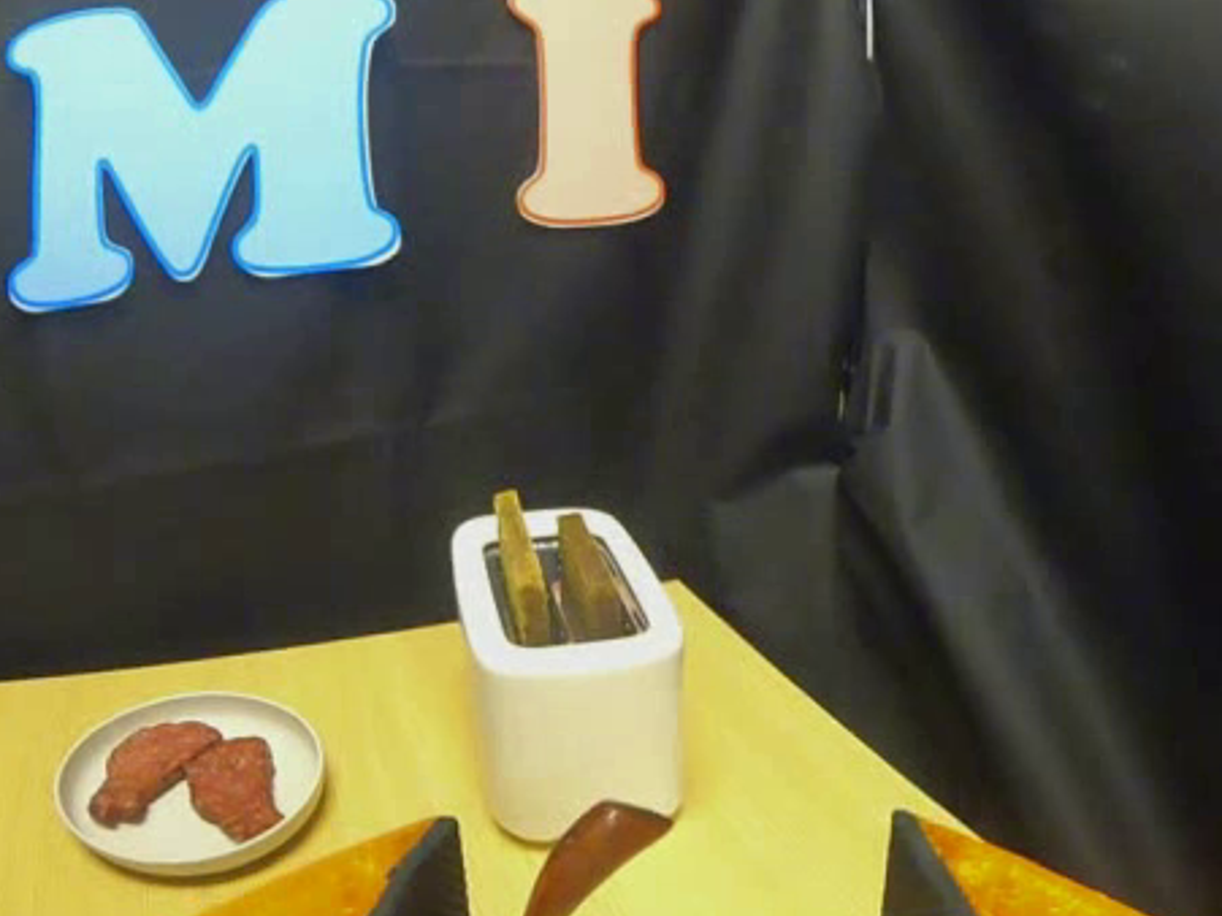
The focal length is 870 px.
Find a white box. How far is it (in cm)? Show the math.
Position in the image: (575, 700)
Opposite edges: (474, 685), (680, 653)
Apparent size = sqrt((680 - 474)^2 + (685 - 653)^2) = 208 px
Actual size ≈ 11.4 cm
Depth = focal length * actual size / apparent size = 870 * 11.4 / 208 = 47.7 cm
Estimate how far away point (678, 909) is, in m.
0.440
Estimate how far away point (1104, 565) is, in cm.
79.1
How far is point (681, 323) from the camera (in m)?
0.916
